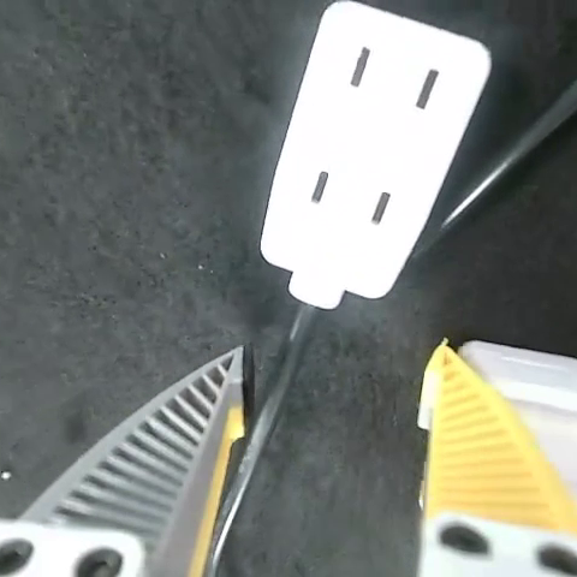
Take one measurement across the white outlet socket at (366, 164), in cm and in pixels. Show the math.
Real size ≈ 3.0 cm
Edges: (285, 138), (440, 188)
Size in pixels = √((440 − 285)² + (188 − 138)²) = 163 px
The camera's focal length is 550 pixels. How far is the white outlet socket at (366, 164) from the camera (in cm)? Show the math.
Depth = focal length × real size ÷ size in pixels = 550 × 3.0 ÷ 163 = 10.1 cm
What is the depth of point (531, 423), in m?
0.100
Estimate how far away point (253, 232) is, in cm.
12.8
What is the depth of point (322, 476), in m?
0.145
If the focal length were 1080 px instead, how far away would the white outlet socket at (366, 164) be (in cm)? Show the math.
Depth = focal length × real size ÷ size in pixels = 1080 × 3.0 ÷ 163 = 19.9 cm
